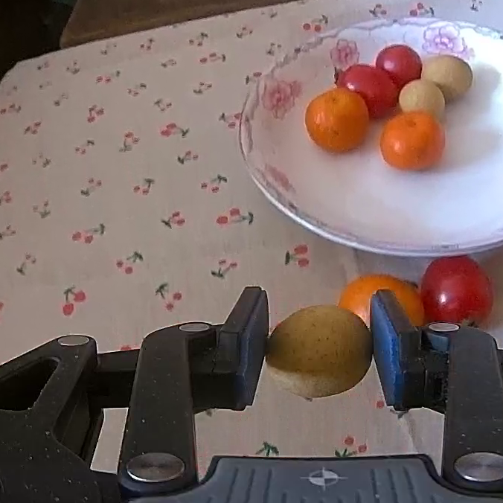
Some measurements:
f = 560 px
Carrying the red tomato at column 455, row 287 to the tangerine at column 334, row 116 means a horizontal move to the left in the frame.
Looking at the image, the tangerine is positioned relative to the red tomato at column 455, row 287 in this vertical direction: up.
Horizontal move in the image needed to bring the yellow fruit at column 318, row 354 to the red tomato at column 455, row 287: right.
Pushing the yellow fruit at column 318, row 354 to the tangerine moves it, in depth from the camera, farther
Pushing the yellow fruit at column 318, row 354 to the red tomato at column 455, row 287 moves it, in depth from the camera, farther
